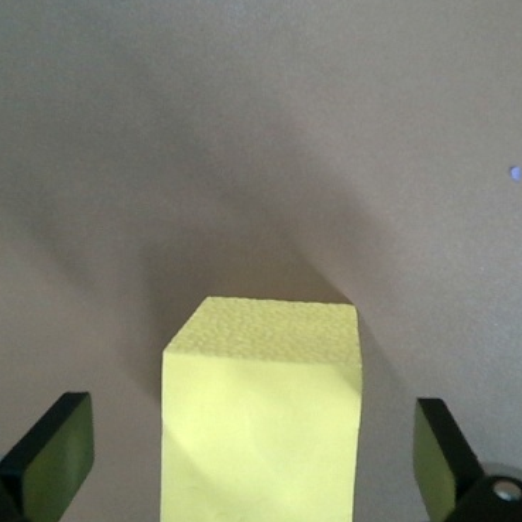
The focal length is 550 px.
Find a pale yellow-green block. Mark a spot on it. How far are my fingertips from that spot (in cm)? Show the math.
Where the fingertips would meet: at (254, 425), depth: about 16.4 cm
Pale yellow-green block: at (261, 374), depth: about 15.9 cm
Forward = object depth - fingertip depth = 15.9 - 16.4 = -0.5 cm
Right of the fingertips: about 0.2 cm
Down from the fingertips: about -1.7 cm
Distance = sqrt(forward^2 + right^2 + down^2) = sqrt((-0.5)^2 + 0.2^2 + (-1.7)^2) = 1.8 cm
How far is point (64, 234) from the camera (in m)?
0.222
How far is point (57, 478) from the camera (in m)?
0.128
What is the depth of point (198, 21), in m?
0.204
